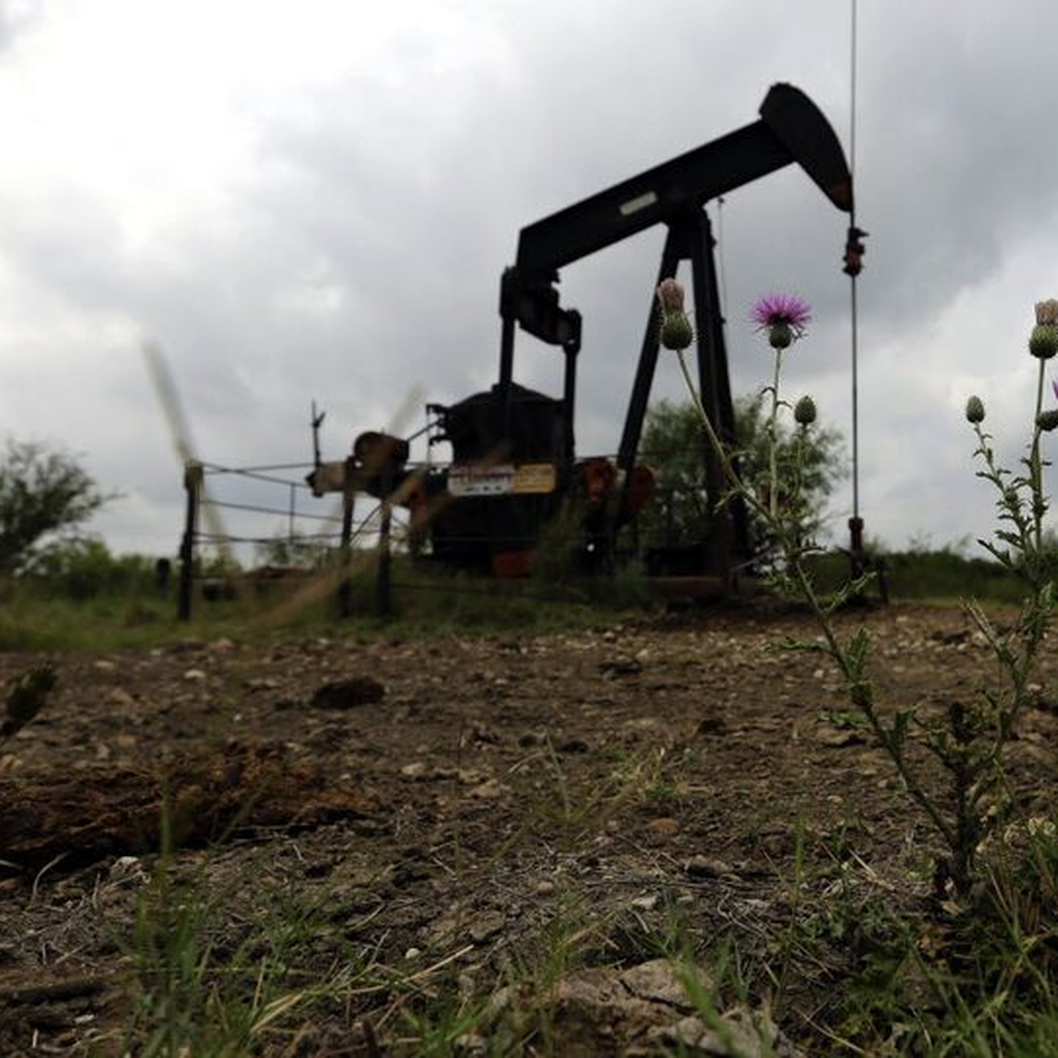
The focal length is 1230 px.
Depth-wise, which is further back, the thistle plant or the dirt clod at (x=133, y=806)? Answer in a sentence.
I think the dirt clod.
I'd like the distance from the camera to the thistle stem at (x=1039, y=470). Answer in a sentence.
It's 68.0 centimeters away.
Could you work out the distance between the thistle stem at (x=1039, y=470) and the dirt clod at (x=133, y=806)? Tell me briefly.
Approximately 66.1 centimeters.
